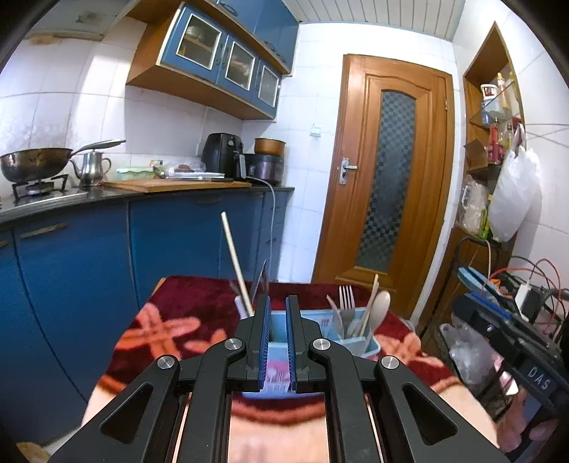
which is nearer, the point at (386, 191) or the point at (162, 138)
point at (162, 138)

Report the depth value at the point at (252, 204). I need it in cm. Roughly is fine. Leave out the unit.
119

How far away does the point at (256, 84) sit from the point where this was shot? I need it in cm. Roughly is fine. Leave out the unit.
117

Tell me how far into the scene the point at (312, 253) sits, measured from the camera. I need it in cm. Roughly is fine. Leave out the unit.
168

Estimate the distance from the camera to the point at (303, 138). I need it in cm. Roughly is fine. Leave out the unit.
150

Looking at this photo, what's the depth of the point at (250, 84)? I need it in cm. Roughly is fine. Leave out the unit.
112

